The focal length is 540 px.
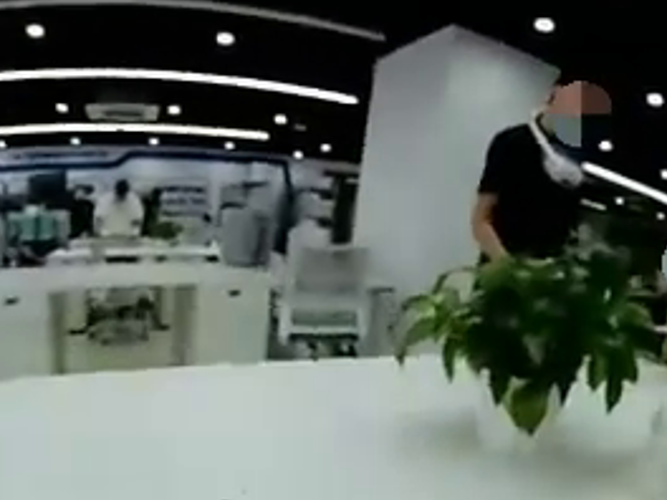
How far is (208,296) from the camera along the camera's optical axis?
106.22 inches

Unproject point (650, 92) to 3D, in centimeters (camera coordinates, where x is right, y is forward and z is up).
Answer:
(247.2, 372.6, 147.2)

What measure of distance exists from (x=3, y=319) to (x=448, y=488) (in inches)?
94.04

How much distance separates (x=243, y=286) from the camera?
2.760 metres

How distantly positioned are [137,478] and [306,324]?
91.39 inches

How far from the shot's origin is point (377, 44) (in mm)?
3986

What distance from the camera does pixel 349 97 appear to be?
5.139 metres

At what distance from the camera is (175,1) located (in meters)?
3.308

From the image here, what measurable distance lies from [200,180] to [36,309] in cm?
333.9

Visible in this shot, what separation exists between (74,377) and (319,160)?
516.7 cm

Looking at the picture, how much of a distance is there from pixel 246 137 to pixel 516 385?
5.373m

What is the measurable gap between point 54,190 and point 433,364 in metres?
4.931

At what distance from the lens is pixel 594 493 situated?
61.4cm

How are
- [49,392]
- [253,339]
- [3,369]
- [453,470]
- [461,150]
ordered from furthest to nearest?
[461,150], [253,339], [3,369], [49,392], [453,470]

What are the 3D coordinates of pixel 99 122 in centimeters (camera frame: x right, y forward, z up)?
(-247.8, 524.8, 148.8)

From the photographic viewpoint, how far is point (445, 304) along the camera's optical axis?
784 millimetres

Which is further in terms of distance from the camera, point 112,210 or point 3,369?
point 112,210

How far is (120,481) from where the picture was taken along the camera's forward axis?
0.576m

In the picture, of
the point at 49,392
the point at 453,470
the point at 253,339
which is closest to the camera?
the point at 453,470

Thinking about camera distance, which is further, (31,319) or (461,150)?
(461,150)

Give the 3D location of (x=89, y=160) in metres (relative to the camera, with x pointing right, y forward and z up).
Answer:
(-2.571, 5.243, 1.086)

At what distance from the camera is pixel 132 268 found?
300.0 centimetres
